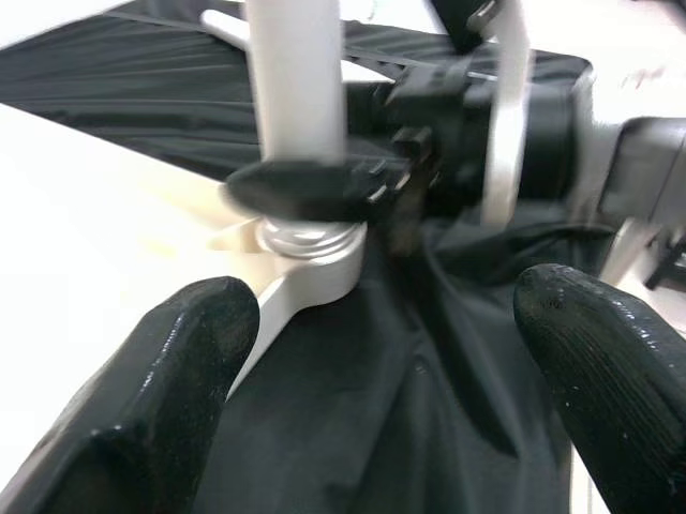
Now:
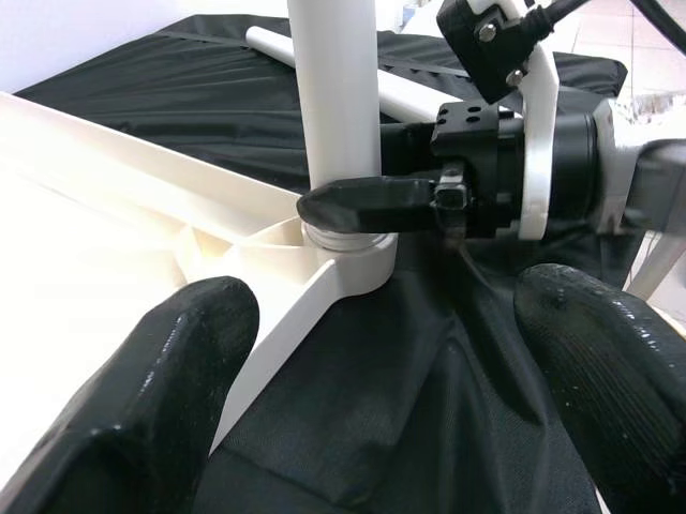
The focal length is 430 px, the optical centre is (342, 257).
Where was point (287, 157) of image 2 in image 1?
[243, 153]
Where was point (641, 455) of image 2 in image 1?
on the gripper
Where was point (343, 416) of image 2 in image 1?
[301, 449]
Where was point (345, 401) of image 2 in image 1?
[303, 431]
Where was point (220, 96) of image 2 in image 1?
[170, 85]
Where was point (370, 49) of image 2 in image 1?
[329, 35]
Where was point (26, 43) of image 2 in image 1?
out of view
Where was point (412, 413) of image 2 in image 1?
[377, 444]
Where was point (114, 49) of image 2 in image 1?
[52, 29]
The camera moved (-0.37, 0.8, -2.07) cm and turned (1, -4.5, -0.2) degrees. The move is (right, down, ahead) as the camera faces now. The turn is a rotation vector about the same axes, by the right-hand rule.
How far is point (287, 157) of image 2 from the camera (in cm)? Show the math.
Same point in image 1: (243, 153)
Lens distortion: small
With the camera's turn undone = (243, 153) rotated by (-1, 4.5, 0.2) degrees = (279, 162)
Parallax in x = 279 − 287 = -8 px, too small to triangulate
Depth ≈ 33.4 cm
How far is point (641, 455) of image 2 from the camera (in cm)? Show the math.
Same point in image 1: it moves with the camera, so can't triangulate
Depth ≈ 5.9 cm
